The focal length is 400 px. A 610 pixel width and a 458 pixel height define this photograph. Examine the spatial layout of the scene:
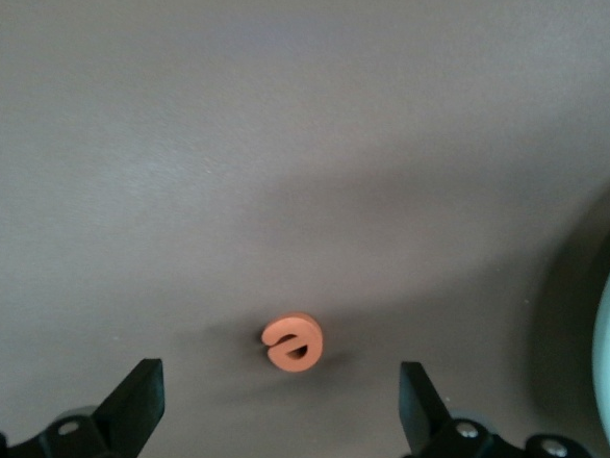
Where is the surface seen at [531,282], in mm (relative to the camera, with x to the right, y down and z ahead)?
(97, 23, 170)

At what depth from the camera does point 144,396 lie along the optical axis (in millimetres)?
134

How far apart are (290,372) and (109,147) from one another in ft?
0.419

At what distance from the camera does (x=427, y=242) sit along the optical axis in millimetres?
172

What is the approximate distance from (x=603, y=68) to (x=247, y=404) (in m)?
0.209

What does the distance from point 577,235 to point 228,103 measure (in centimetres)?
15.7

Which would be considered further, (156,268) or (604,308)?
(156,268)

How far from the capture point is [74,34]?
0.170 meters

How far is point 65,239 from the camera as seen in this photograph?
0.182 meters

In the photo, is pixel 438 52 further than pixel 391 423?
No

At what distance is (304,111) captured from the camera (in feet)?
0.550

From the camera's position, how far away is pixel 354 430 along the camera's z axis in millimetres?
186

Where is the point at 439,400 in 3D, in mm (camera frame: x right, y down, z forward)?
(40, 51, 120)

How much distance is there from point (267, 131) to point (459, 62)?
84mm

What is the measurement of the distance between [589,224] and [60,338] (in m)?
0.240

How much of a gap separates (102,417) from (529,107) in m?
0.187

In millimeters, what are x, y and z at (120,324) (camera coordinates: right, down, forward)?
(-85, 44, 186)

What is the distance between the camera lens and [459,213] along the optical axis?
6.66 inches

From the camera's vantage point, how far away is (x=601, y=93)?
0.159 metres

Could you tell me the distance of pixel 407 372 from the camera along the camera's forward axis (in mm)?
137
